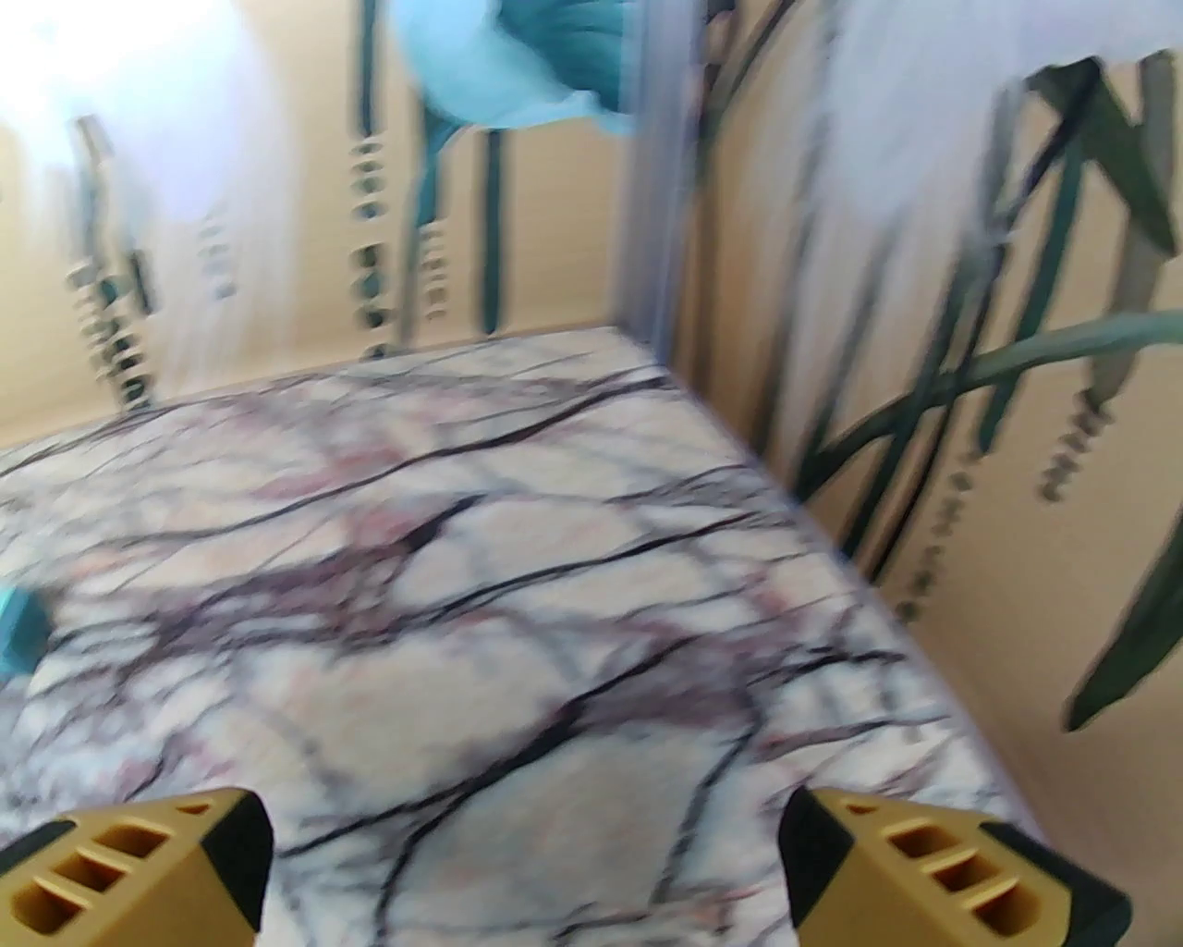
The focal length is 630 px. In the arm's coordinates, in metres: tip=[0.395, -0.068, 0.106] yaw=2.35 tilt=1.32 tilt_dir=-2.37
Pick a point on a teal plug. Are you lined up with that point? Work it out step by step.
Teal plug: at (26, 629)
Where the gripper would land, going straight down: (534, 896)
Offset right in the image ≈ -0.237 m
Offset up in the image ≈ 0.071 m
Image right, in the arm's axes = (cos(yaw), sin(yaw)) = (cos(2.35), sin(2.35)) = (-0.703, 0.711)
Image up, in the arm's axes = (-sin(yaw), cos(yaw)) = (-0.711, -0.703)
Move = offset right × image right + offset up × image up = -0.237 × (-0.703, 0.711) + 0.071 × (-0.711, -0.703) = (0.116, -0.218) m
Goal = tip + move = (0.395, -0.068) + (0.116, -0.218) = (0.511, -0.286) m
Distance to move = √(0.116² + (-0.218)²) = 0.247 m
Lined up (within 0.02 m)? 0.247 ≥ 0.02, so no
